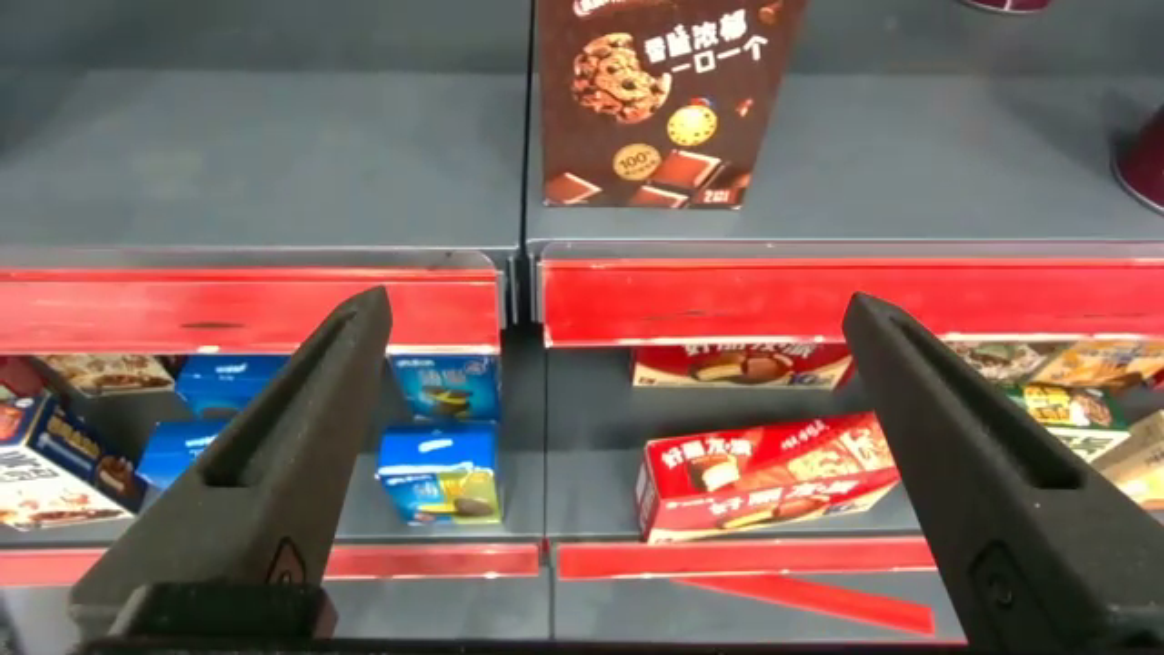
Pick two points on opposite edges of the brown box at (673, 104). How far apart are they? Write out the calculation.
Real span: about 8.9 cm
Endpoints: (542, 104), (772, 104)
Apparent span = 772 - 542 = 230 px
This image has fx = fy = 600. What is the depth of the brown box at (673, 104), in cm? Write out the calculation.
Depth = focal length * real span / apparent span = 600 * 8.9 / 230 = 23.2 cm
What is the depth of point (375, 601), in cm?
64.7
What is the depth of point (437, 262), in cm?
26.3
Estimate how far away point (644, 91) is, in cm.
22.7
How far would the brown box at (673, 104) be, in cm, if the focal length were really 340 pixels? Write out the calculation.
Depth = focal length * real span / apparent span = 340 * 8.9 / 230 = 13.2 cm
